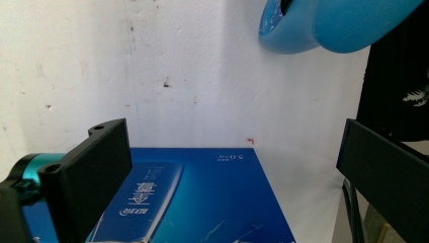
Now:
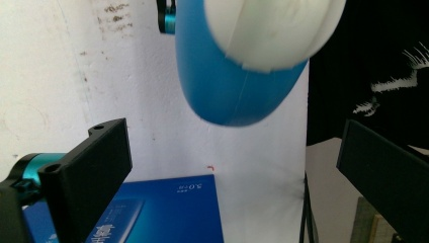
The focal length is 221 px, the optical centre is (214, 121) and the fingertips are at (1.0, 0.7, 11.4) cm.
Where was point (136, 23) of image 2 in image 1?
out of view
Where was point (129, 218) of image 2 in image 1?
[170, 178]
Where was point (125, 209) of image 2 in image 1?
[165, 170]
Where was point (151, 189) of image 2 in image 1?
[188, 155]
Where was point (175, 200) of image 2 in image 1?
[217, 168]
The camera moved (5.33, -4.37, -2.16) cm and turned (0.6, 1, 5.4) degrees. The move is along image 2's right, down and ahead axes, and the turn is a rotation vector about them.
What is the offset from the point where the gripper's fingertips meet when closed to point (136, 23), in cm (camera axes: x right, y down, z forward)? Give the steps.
Same point in image 1: out of view, so can't triangulate
Estimated depth ≈ 26.6 cm
Right of the camera ≈ -9.6 cm
Down from the camera ≈ -11.9 cm
From the fingertips = (right, down, depth) - fingertips = (-9.6, -11.9, 26.6) - (1.0, 0.7, 11.4) = (-10.6, -12.6, 15.2) cm
Between the fingers? no
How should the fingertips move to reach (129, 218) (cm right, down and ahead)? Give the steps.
Same point in image 1: (170, 178)
Lens distortion: small
Corrected for the turn = (170, 178) rotated by (-0.6, -1, -5.4) degrees = (172, 185)
Disparity in x = 172 - 129 = 43 px
Pixels from centre = 172 - 214 = -42 px
Depth = (focal length × move right - pixels from centre × move ahead) / disparity = (221 × 5.33 - (-42) × (-2.16)) / 43 = (1177.93 - 90.72) / 43 = 1087.21 / 43 = 25.3 cm
Right of the camera ≈ -9.9 cm
Down from the camera ≈ 11.2 cm
From the fingertips = (right, down, depth) - fingertips = (-9.9, 11.2, 25.3) - (1.0, 0.7, 11.4) = (-10.9, 10.5, 13.9) cm
Between the fingers? no
